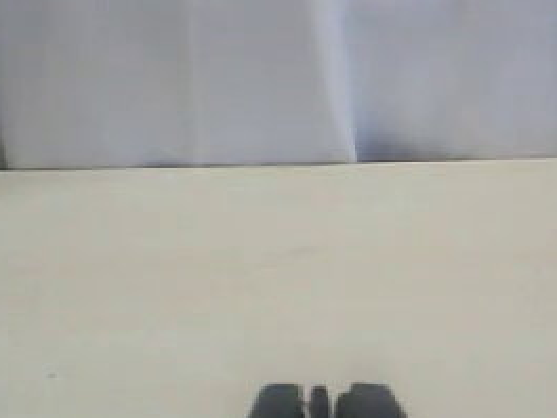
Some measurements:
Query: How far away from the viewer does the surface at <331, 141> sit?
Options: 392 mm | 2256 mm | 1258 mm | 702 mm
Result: 702 mm
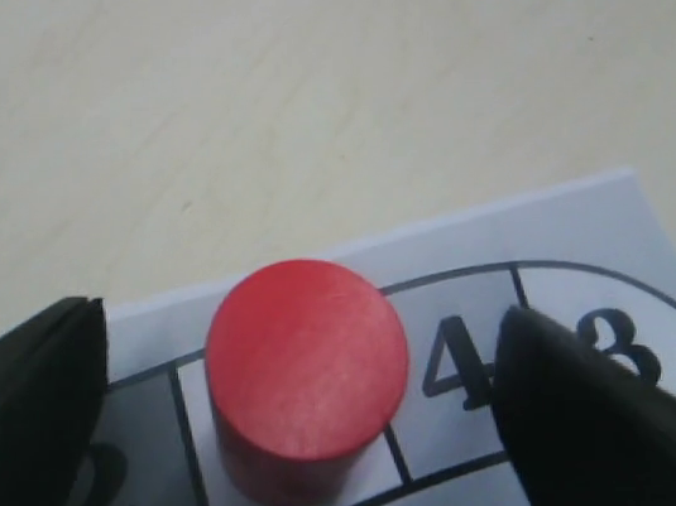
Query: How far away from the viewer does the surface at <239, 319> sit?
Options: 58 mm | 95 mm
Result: 95 mm
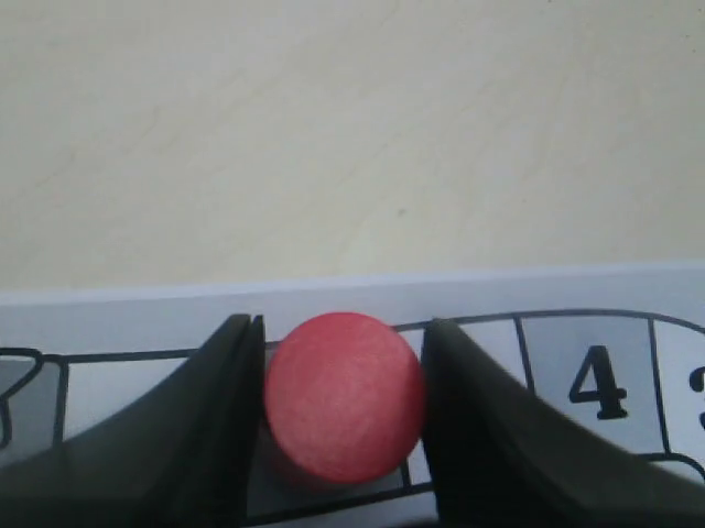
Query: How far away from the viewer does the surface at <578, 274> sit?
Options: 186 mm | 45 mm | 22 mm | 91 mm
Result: 186 mm
